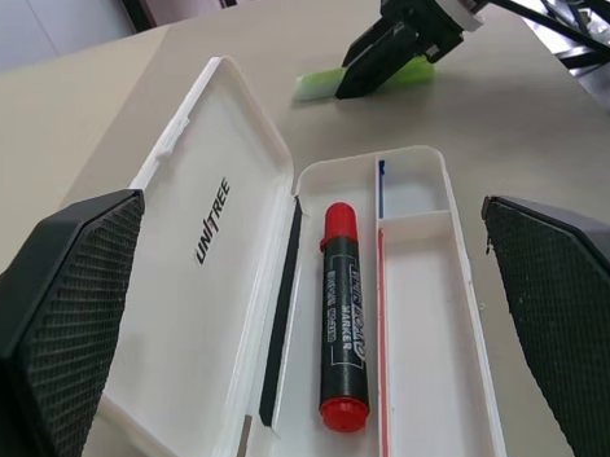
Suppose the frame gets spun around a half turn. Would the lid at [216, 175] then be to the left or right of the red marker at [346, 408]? right
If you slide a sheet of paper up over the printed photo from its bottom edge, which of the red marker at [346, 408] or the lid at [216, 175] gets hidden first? the red marker
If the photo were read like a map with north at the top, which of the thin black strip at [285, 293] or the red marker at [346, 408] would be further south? the red marker
